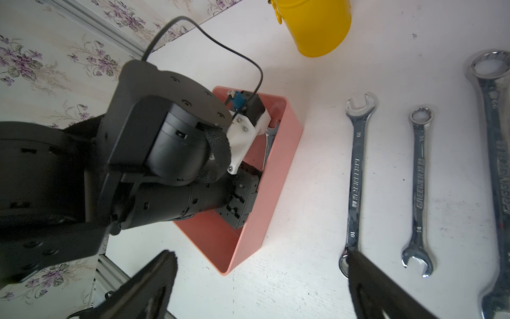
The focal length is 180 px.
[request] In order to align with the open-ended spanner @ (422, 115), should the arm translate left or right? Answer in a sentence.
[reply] Relative to the gripper, the open-ended spanner @ (422, 115) is on the right.
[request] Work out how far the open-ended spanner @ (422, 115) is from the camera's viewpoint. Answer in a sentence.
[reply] The distance between the lens and the open-ended spanner @ (422, 115) is 0.219 metres.
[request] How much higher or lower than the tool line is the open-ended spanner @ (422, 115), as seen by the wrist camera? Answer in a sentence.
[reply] In the gripper frame, the vertical correction needed to align with the open-ended spanner @ (422, 115) is 0.034 metres up.
